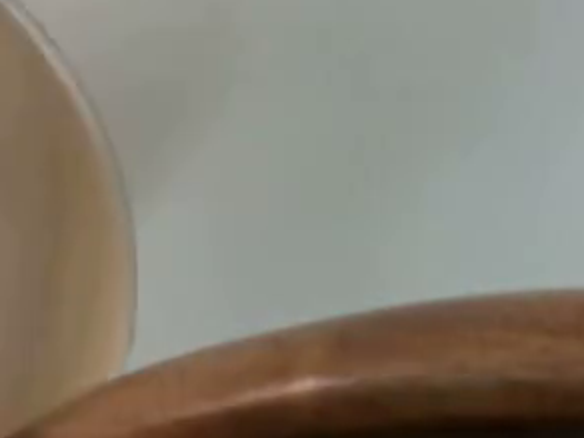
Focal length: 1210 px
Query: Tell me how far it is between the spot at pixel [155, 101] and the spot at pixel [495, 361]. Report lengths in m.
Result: 0.274 meters
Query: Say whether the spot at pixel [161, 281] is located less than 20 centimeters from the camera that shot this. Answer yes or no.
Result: no
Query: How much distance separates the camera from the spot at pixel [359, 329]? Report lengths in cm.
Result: 11.7 centimeters
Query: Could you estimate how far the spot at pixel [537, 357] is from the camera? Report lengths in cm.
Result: 10.7 centimeters
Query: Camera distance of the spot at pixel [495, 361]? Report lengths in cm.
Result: 10.8 centimeters
